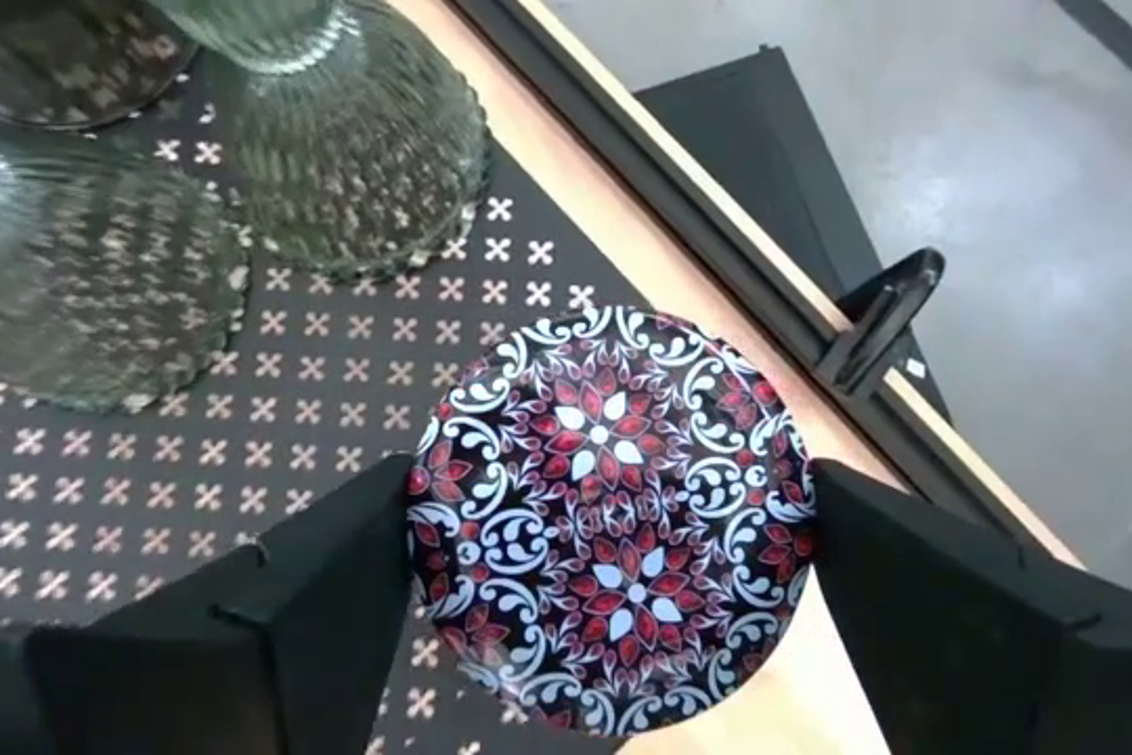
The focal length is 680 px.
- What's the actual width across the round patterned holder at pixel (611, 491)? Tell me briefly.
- The round patterned holder at pixel (611, 491) has a width of 5.8 centimetres.
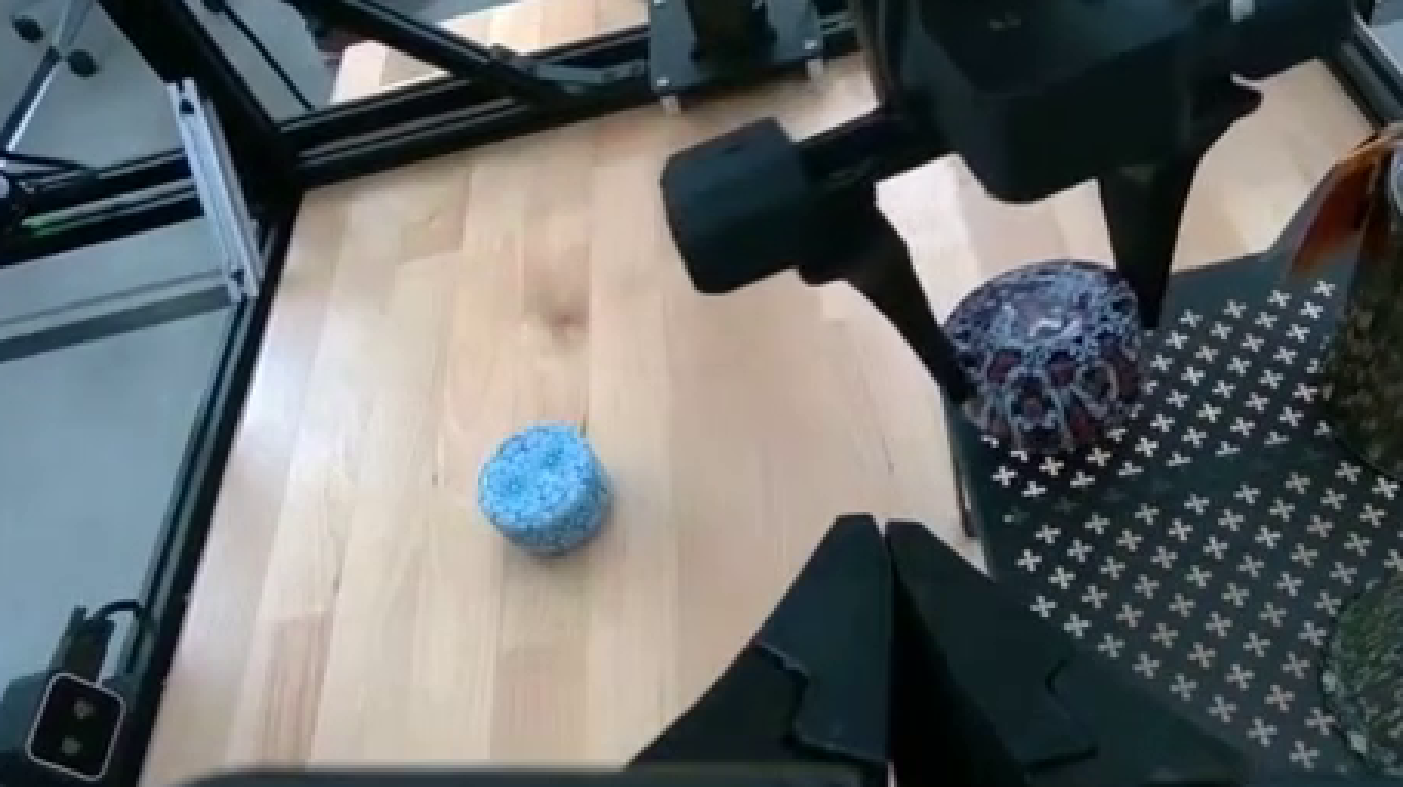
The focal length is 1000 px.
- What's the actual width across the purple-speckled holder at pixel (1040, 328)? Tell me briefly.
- The purple-speckled holder at pixel (1040, 328) has a width of 5.4 centimetres.
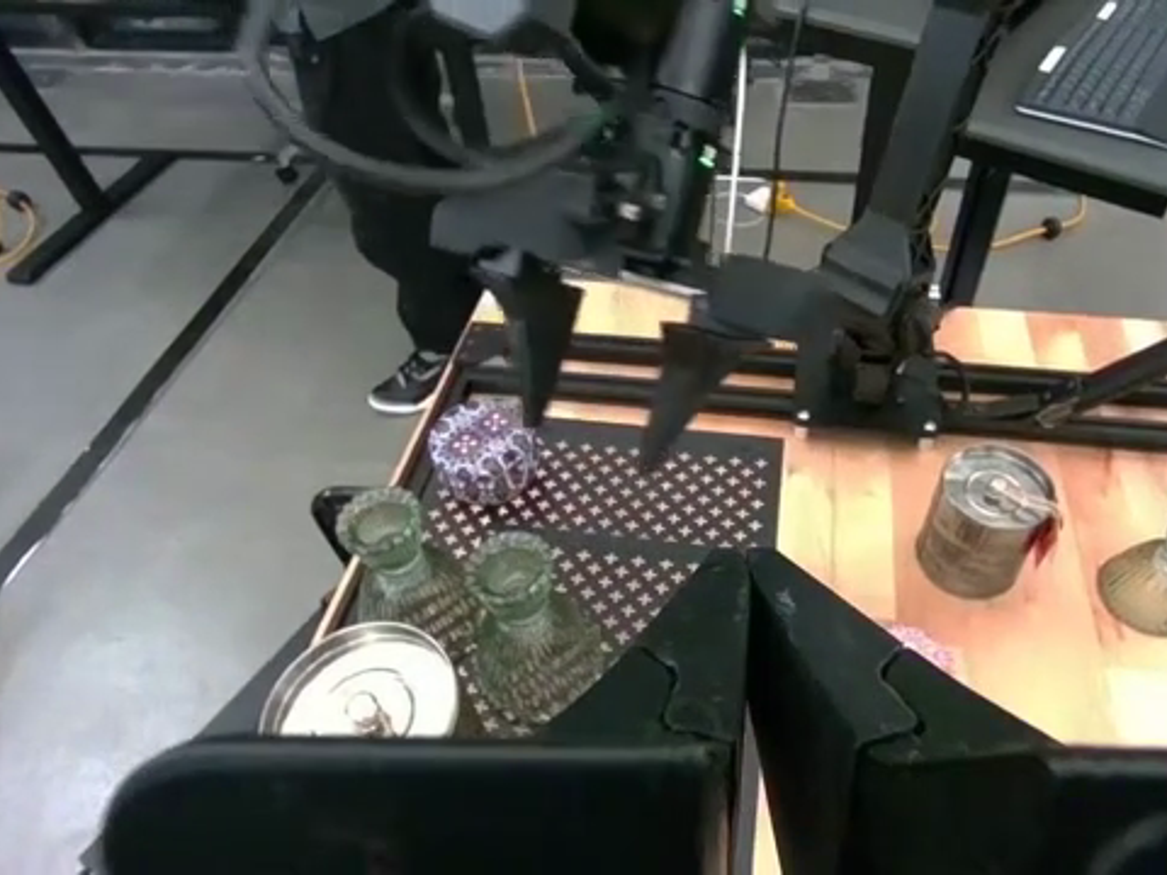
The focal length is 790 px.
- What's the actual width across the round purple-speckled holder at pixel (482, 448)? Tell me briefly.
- The round purple-speckled holder at pixel (482, 448) has a width of 6.2 centimetres.
